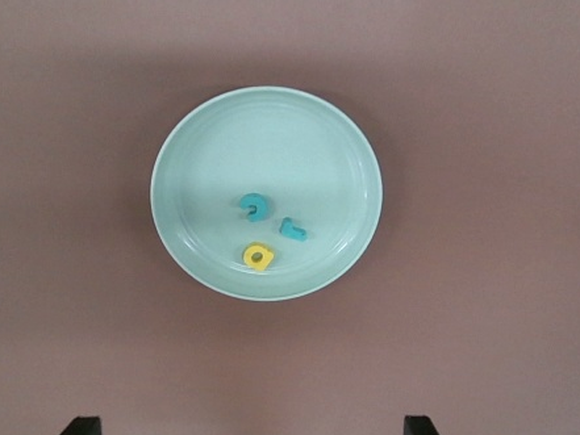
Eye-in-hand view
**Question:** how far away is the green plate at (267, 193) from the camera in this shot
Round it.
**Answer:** Close to 46 cm.

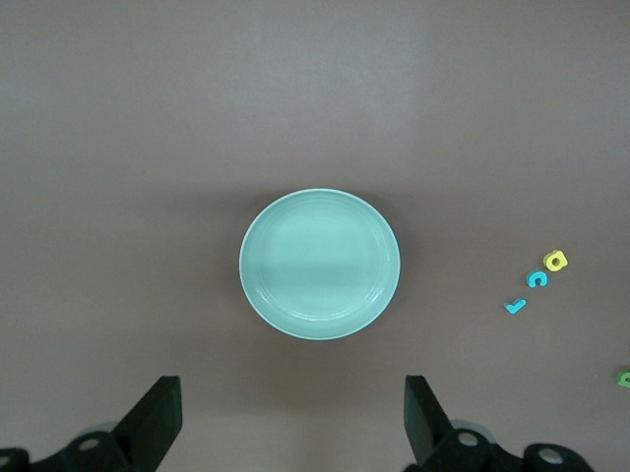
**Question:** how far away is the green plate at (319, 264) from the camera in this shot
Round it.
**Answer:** Close to 49 cm.

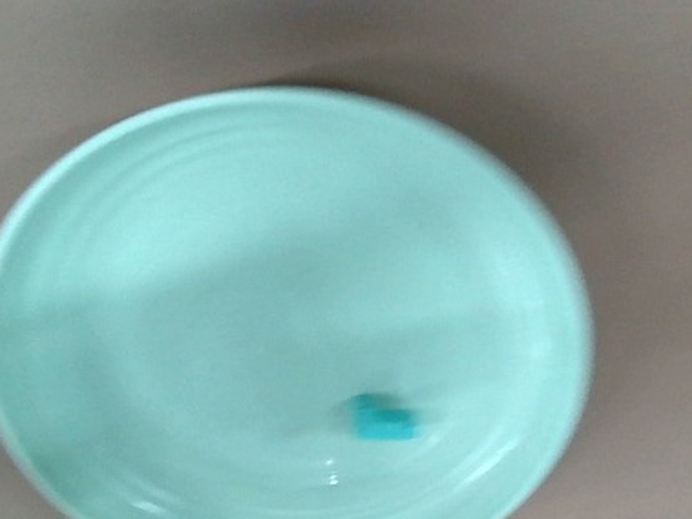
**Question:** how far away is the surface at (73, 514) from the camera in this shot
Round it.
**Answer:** Close to 25 cm.

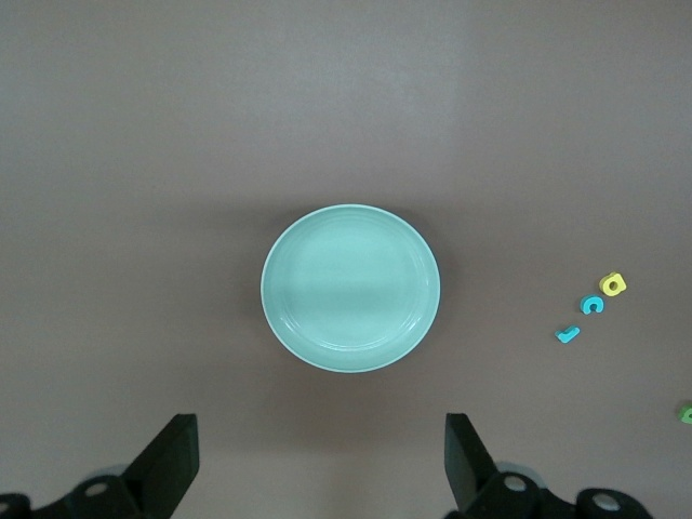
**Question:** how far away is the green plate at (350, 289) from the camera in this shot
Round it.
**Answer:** Close to 49 cm.

